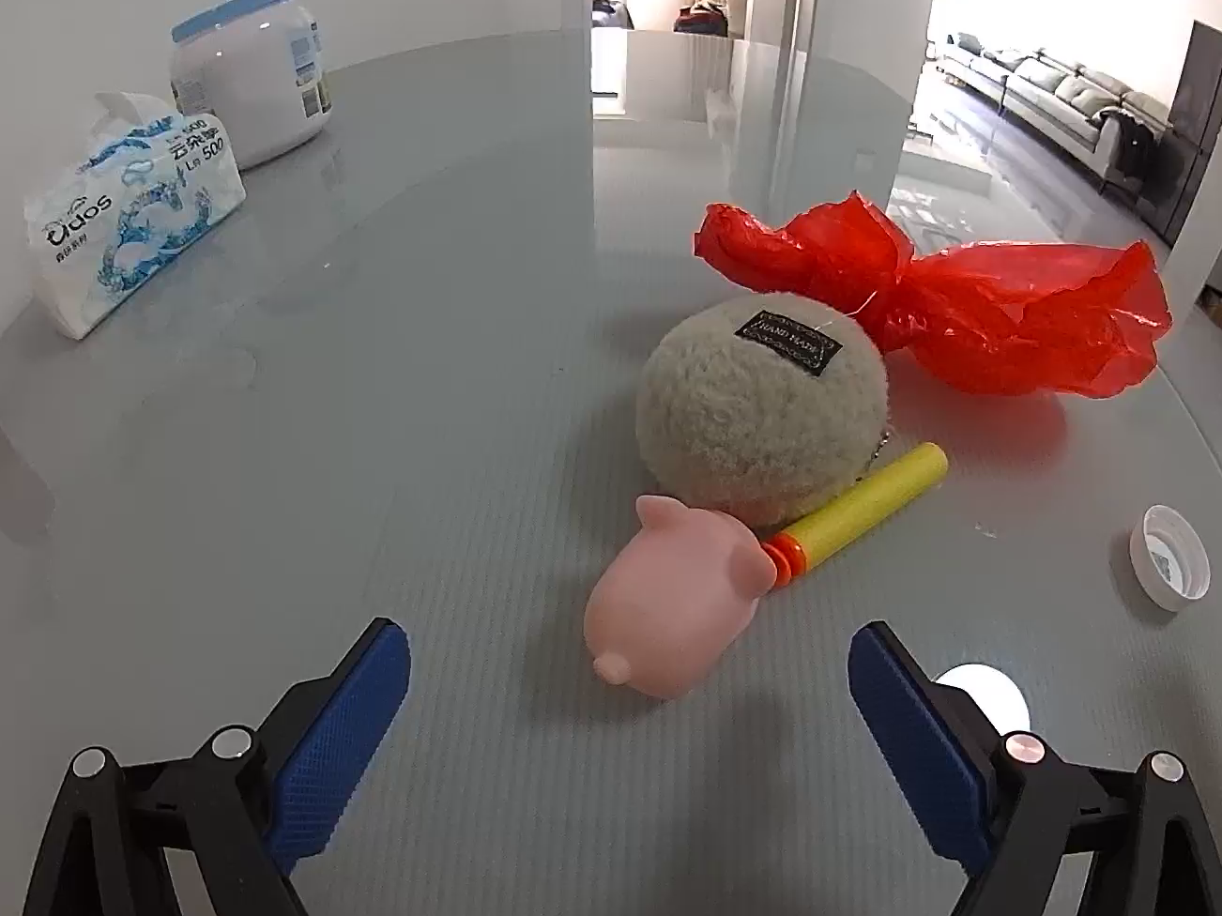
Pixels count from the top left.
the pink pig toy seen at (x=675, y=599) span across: 3.1 cm.
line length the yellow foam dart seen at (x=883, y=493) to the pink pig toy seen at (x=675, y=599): 7.4 cm.
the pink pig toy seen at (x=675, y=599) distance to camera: 11.5 cm.
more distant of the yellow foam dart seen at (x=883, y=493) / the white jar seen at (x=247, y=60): The white jar.
